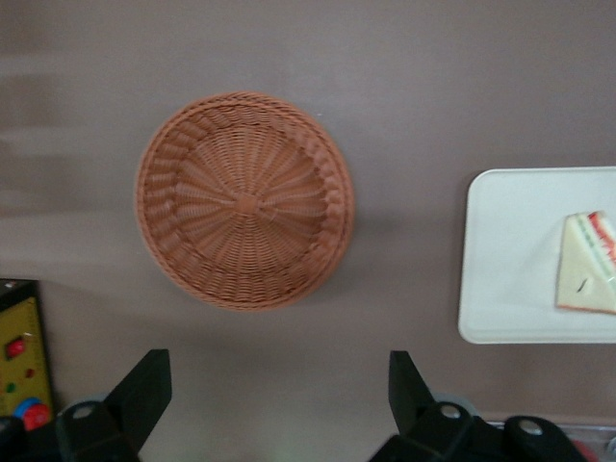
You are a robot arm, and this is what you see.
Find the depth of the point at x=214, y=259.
0.557 metres
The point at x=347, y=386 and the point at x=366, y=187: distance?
0.327 metres
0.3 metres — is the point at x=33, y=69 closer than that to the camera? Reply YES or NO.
NO
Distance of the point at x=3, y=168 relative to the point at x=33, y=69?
0.154 metres
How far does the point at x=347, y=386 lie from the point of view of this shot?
0.612 metres
